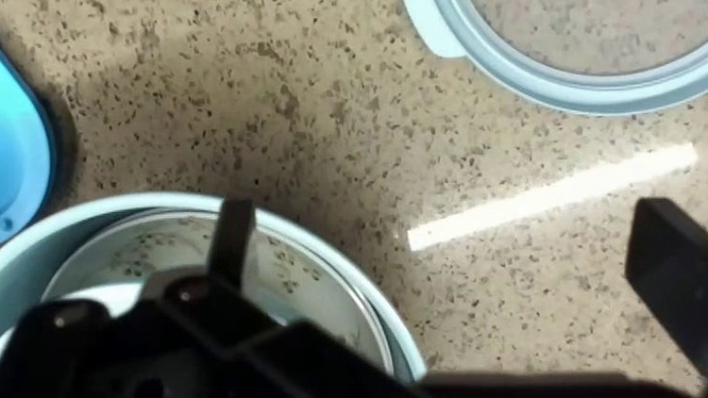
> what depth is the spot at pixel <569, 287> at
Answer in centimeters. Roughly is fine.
37 centimeters
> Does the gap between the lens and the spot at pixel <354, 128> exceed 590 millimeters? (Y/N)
N
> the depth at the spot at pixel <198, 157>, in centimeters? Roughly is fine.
36 centimeters
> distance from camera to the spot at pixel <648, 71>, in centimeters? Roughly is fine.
34 centimeters
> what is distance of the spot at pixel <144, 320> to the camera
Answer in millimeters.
114 millimeters
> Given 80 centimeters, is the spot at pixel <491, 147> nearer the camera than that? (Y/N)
Y
